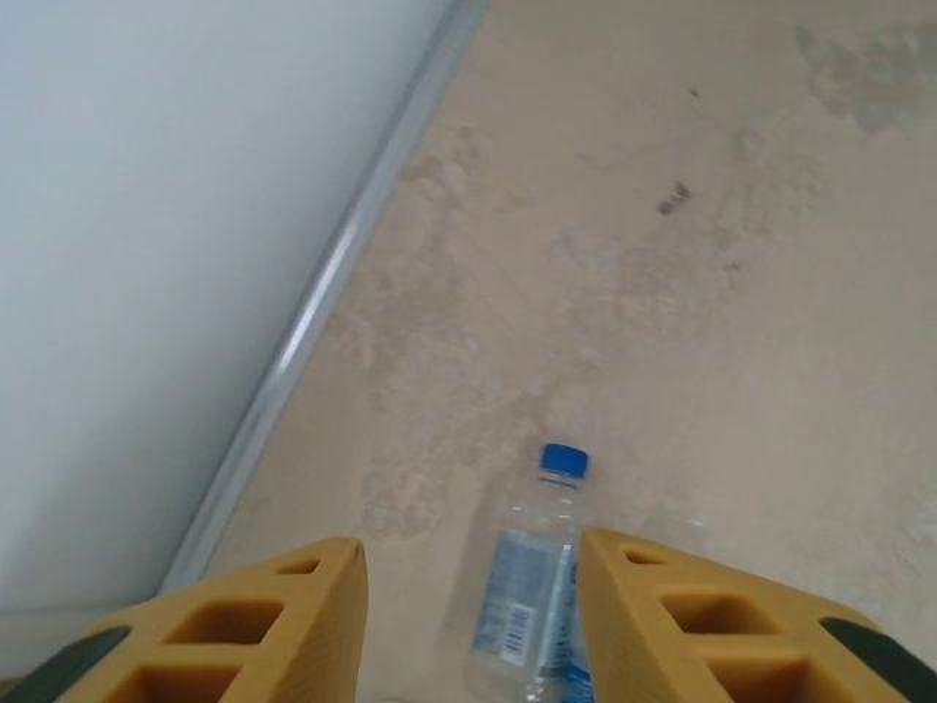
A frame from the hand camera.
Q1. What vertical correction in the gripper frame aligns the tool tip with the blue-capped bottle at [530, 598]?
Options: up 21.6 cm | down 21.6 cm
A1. down 21.6 cm

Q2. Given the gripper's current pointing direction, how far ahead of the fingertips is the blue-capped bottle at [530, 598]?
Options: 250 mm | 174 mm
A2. 174 mm

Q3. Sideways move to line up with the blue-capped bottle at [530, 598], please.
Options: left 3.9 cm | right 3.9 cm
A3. right 3.9 cm

